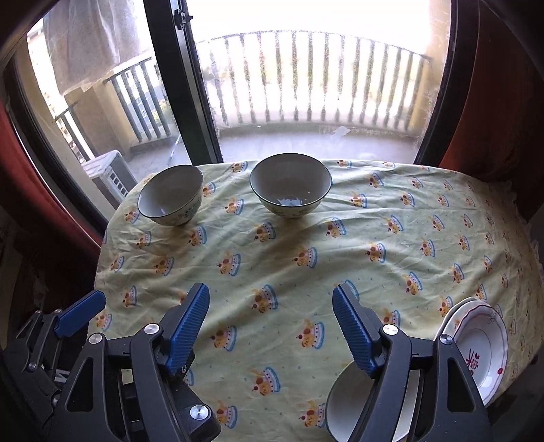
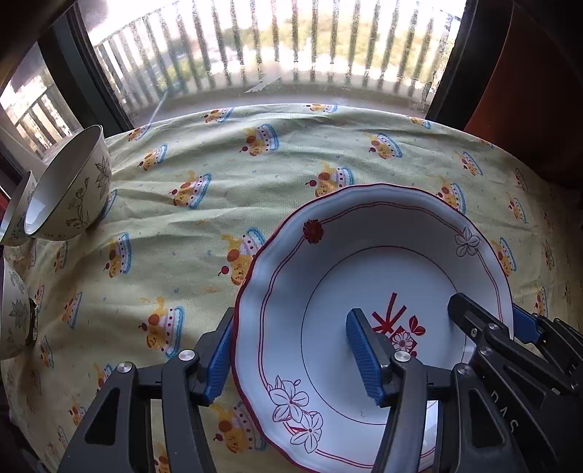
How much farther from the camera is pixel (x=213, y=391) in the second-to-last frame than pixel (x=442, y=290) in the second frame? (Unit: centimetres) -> 8.4cm
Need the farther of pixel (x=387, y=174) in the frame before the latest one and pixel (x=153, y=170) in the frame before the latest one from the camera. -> pixel (x=153, y=170) in the frame before the latest one
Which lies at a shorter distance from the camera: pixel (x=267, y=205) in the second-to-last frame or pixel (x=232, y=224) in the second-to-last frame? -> pixel (x=267, y=205) in the second-to-last frame
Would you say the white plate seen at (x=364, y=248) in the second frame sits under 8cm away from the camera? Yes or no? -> no
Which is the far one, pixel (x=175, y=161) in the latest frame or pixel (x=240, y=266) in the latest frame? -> pixel (x=175, y=161) in the latest frame
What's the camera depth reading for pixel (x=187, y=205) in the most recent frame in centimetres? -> 16.2cm
